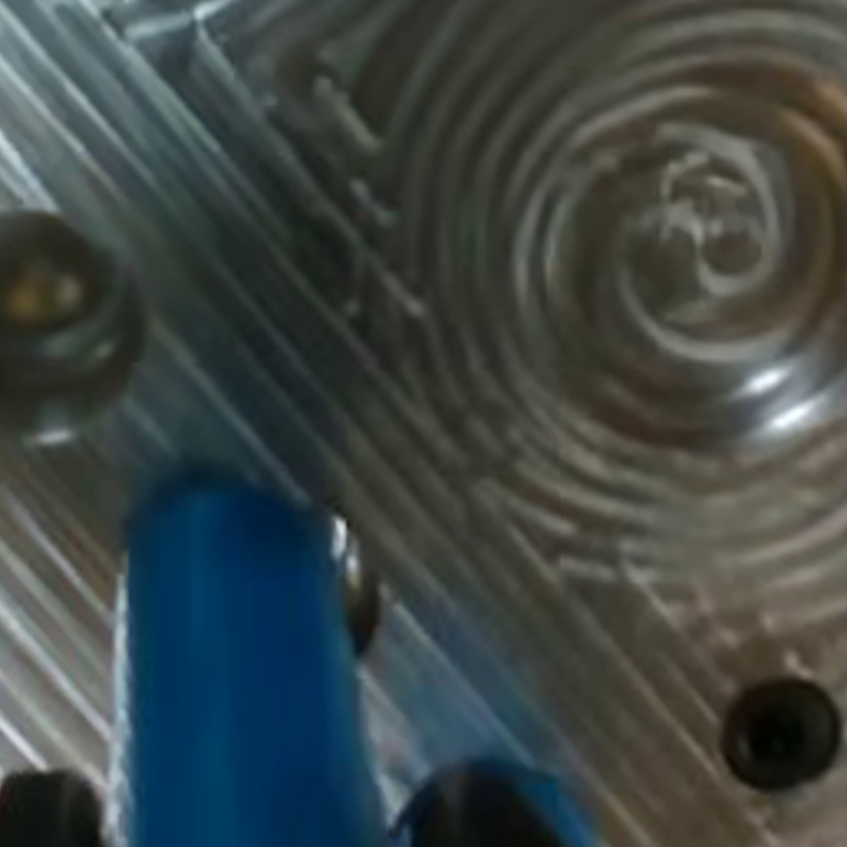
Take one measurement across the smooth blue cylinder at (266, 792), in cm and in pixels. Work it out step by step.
Physical size ≈ 1.5 cm
Edges: (120, 794), (373, 791)
Size in pixels = √((373 - 120)² + (794 - 791)²) = 253 px
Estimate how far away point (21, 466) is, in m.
0.162
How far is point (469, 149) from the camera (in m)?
0.157
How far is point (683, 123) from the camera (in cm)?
15.8
